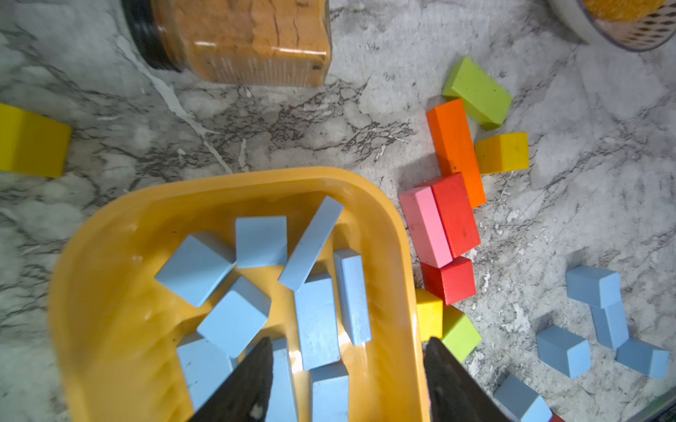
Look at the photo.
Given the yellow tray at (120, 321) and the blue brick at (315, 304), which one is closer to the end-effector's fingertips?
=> The blue brick.
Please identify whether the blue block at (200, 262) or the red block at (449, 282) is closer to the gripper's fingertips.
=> The blue block.
